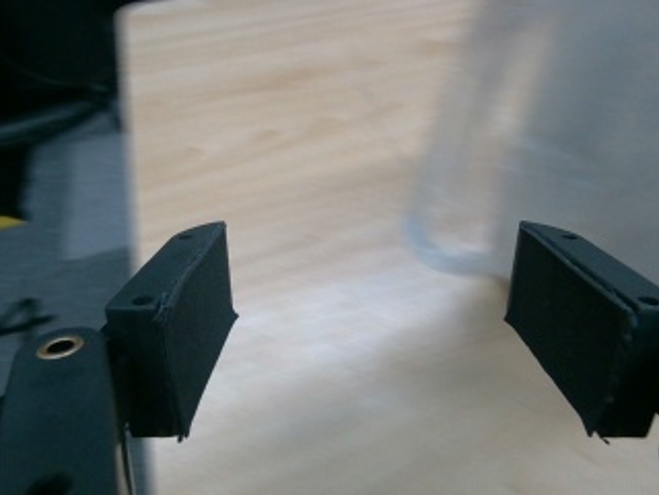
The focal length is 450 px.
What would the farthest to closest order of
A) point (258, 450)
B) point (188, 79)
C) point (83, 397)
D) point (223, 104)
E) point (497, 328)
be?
1. point (188, 79)
2. point (223, 104)
3. point (497, 328)
4. point (258, 450)
5. point (83, 397)

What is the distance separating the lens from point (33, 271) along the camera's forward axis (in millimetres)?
1061

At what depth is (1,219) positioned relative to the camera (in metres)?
1.160

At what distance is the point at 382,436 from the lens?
0.534ft

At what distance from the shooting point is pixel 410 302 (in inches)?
7.84

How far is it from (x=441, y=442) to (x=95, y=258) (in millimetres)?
1102

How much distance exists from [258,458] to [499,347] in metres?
0.104

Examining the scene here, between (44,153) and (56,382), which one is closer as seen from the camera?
(56,382)

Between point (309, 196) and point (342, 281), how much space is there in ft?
0.193

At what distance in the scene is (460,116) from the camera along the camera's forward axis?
287 mm

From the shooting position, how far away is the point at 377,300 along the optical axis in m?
0.200

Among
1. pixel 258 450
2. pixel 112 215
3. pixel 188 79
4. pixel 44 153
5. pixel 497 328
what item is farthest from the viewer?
pixel 44 153

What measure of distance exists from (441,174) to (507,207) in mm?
41

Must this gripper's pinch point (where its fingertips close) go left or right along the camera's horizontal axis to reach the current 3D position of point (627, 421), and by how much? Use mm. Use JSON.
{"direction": "right", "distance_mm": 39}

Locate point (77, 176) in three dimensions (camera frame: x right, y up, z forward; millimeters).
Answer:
(-707, 199, 1258)

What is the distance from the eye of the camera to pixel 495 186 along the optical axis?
0.244 m

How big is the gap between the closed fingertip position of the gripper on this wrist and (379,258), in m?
0.105

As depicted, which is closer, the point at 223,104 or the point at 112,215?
the point at 223,104

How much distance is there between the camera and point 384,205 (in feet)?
0.781

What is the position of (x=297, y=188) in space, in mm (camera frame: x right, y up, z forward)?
(-18, 32, 248)

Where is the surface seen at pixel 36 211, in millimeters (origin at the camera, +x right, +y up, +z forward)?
(-769, 94, 1175)

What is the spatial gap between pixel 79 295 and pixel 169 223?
0.930 meters

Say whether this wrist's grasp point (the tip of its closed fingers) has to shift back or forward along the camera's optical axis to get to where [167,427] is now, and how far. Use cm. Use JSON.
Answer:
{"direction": "back", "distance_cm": 3.4}

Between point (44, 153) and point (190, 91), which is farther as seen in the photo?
point (44, 153)

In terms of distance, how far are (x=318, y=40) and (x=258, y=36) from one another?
0.050 m

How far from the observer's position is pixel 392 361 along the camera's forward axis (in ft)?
0.595

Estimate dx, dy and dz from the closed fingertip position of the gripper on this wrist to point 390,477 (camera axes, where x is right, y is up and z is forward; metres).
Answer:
(0.010, -0.077, 0.042)
